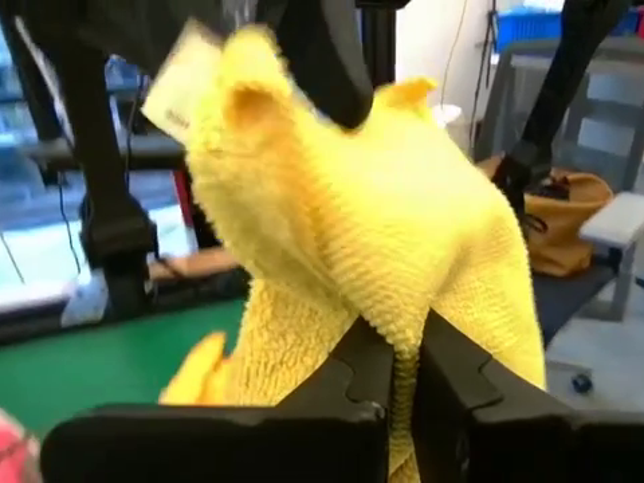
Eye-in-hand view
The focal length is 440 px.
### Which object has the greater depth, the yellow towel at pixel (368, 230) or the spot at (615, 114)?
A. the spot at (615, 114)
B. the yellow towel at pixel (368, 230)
A. the spot at (615, 114)

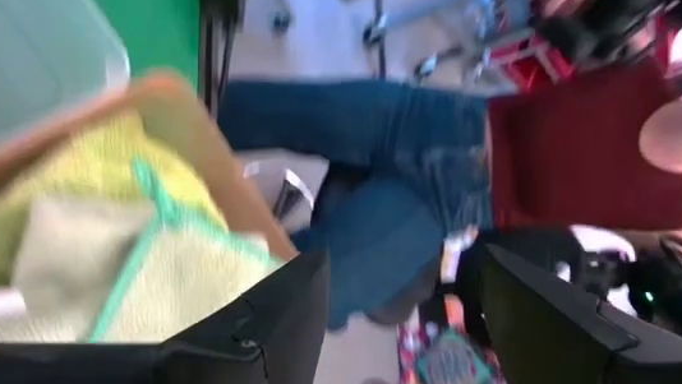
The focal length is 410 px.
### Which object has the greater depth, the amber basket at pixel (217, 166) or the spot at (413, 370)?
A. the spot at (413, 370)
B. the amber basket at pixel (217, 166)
A. the spot at (413, 370)

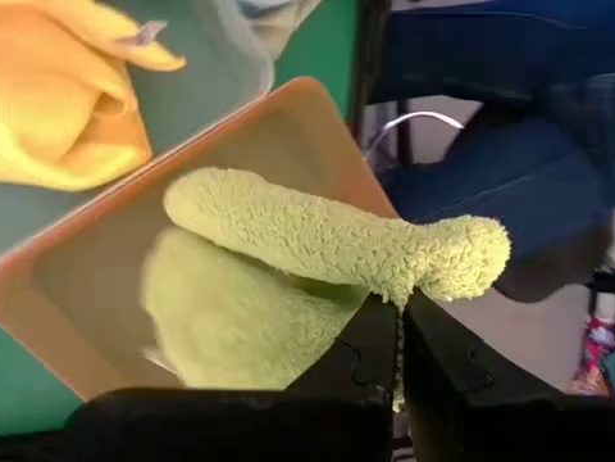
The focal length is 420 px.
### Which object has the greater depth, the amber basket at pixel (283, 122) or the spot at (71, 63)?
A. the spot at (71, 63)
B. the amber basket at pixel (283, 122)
B. the amber basket at pixel (283, 122)

